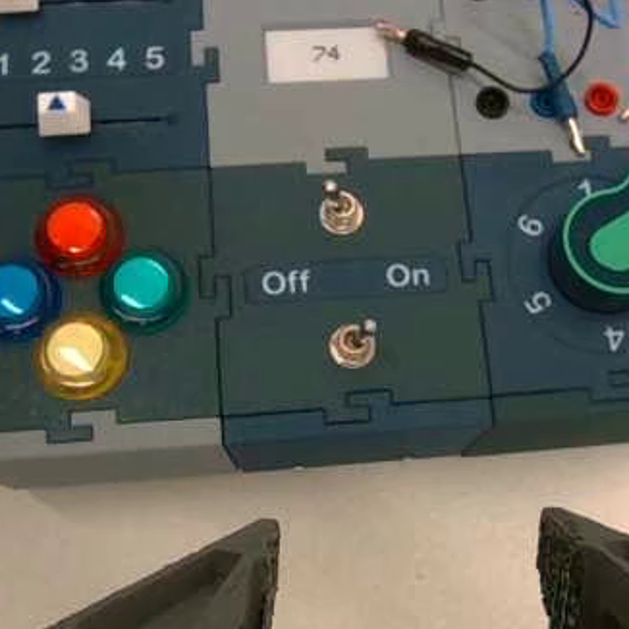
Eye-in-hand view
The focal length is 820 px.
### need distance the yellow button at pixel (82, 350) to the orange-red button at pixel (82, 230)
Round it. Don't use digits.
Two inches.

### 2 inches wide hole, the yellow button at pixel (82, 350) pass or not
Yes.

